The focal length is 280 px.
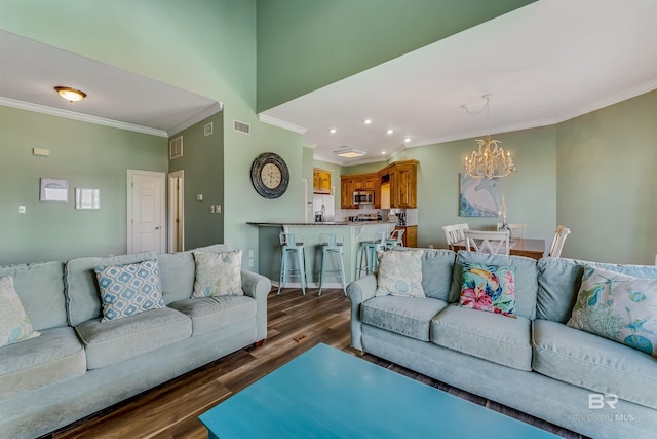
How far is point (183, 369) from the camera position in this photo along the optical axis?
205 cm

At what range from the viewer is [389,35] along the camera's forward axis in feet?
10.2

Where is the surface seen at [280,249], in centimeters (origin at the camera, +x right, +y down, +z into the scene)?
(-79, 50, 461)

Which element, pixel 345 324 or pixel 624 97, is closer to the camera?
pixel 345 324

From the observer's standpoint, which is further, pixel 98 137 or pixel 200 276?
pixel 98 137

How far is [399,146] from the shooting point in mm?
6992

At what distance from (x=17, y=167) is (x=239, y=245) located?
3676 mm

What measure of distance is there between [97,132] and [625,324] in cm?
728

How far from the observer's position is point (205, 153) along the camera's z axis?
4.79 metres

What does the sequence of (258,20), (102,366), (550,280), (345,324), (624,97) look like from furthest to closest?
(258,20), (624,97), (345,324), (550,280), (102,366)

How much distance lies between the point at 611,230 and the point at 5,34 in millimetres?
7771

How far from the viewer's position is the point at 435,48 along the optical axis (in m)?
2.86

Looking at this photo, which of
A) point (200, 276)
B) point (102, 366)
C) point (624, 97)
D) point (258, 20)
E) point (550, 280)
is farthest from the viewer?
point (258, 20)

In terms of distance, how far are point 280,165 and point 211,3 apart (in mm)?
2596

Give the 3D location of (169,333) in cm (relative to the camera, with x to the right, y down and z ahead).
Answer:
(-112, 80, 195)

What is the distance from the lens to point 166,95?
13.4 ft

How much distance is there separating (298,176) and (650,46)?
15.8 ft

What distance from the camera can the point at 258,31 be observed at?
4.76 m

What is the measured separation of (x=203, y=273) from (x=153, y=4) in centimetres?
366

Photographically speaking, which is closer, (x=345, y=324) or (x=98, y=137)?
(x=345, y=324)

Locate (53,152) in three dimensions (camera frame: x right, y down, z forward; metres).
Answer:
(-4.65, -1.13, 4.69)

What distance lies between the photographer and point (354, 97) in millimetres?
4047

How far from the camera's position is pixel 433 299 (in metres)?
2.39
